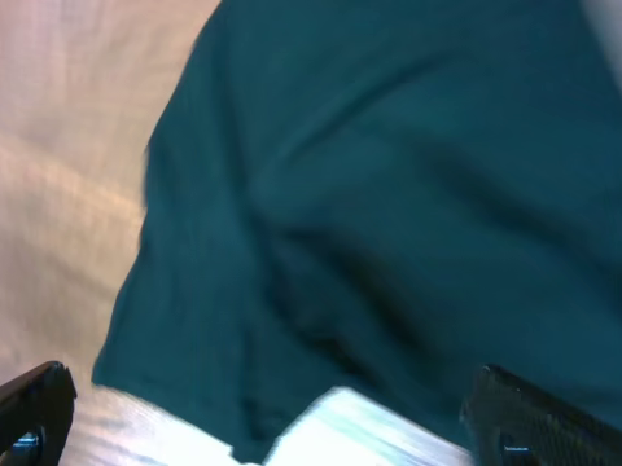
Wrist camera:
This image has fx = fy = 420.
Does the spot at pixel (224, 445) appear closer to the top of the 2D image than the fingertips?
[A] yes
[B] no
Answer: [B]
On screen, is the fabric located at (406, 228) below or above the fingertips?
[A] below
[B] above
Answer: [B]
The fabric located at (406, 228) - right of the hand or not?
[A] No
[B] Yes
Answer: [B]
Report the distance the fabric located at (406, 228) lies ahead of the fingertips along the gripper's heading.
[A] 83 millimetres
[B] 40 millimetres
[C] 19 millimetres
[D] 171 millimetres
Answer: [D]
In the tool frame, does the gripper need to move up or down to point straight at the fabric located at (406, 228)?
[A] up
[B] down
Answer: [B]
